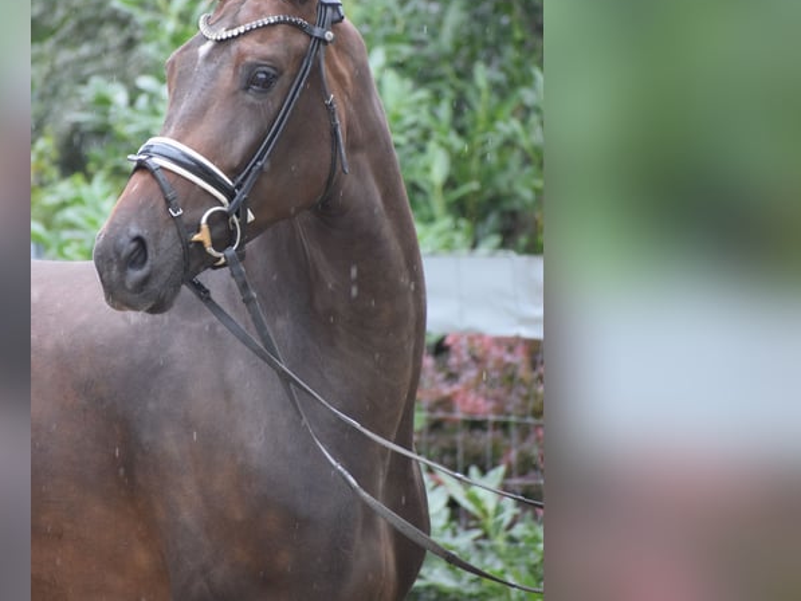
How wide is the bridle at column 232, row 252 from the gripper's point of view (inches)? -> Roughly 13 inches
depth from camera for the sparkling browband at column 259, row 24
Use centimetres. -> Roughly 296 centimetres
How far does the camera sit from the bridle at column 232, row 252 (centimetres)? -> Roughly 293 centimetres
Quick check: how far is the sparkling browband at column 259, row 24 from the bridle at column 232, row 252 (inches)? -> Roughly 15 inches
